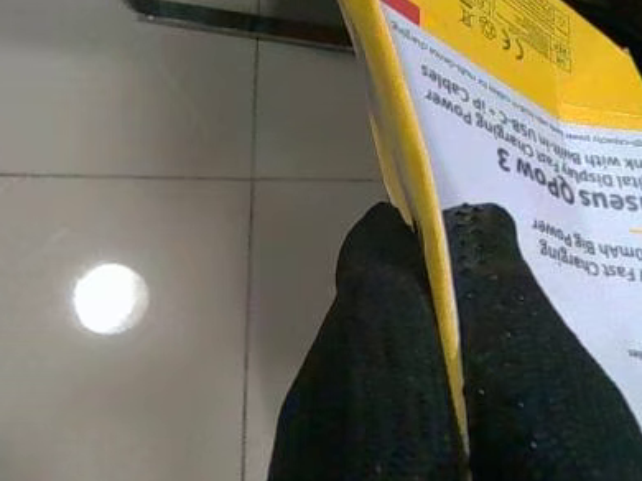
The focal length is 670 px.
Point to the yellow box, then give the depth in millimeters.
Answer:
(547, 114), 136 millimeters

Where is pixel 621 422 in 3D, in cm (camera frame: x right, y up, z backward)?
(2.7, -1.6, -5.9)

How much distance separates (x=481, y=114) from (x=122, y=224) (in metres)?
0.677

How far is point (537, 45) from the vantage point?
0.142m

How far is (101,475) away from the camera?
0.678 m

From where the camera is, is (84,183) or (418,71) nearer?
(418,71)

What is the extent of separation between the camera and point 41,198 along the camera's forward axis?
2.472 feet

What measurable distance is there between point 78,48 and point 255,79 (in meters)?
0.218

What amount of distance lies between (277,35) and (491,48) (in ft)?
2.354

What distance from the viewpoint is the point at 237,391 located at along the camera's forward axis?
70.3 cm

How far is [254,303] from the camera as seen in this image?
0.729m

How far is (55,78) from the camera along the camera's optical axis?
31.45 inches

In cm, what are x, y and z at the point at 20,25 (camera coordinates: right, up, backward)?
(-36.4, 26.2, -81.3)

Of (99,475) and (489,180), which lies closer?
(489,180)

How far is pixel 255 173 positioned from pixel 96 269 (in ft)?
0.658

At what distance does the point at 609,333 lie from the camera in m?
0.120

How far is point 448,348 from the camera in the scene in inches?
2.54

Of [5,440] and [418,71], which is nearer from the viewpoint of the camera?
[418,71]
